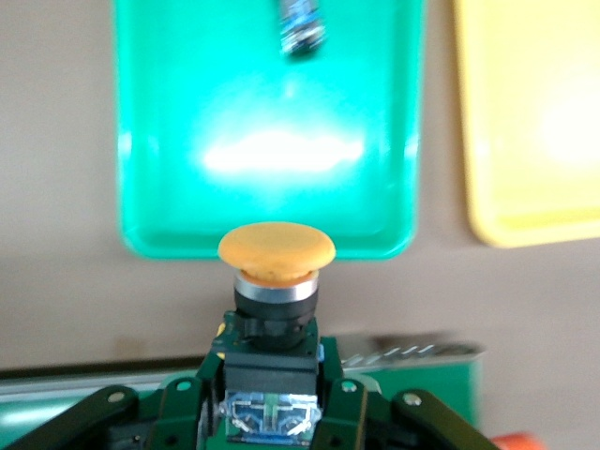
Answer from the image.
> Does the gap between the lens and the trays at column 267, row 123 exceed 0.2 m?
Yes
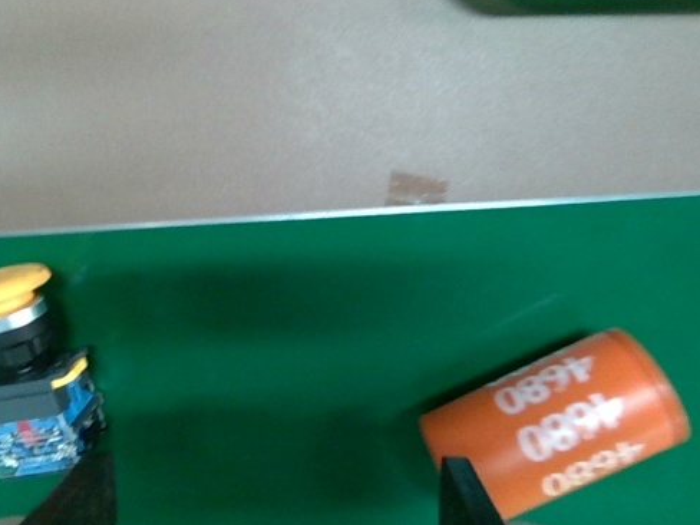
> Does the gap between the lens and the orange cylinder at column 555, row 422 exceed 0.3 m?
No
